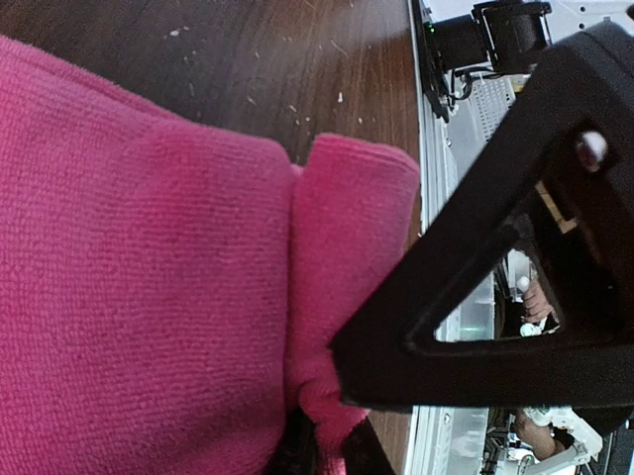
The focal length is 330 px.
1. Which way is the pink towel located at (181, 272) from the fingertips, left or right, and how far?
2.8 centimeters to the left
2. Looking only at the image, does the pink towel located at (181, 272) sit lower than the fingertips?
no
